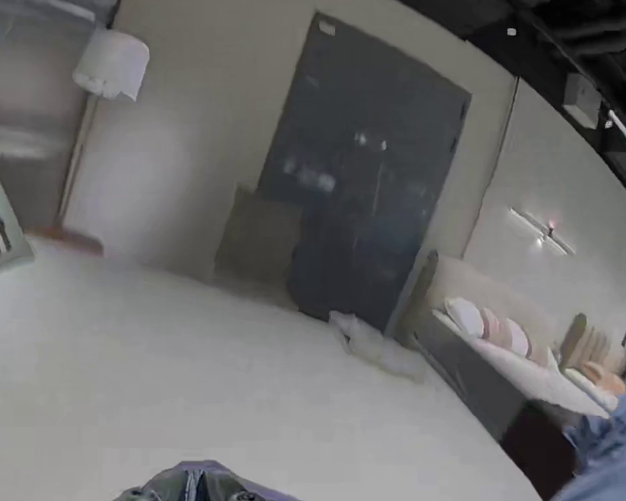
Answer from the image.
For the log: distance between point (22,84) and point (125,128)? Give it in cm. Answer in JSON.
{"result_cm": 97.9}

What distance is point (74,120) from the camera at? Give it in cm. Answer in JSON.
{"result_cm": 209.8}

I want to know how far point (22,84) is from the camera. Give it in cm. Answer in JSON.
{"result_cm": 137.3}

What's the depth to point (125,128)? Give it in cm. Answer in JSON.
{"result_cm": 234.8}

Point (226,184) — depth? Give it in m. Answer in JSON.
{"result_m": 2.658}

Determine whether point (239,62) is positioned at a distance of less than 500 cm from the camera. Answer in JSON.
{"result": true}

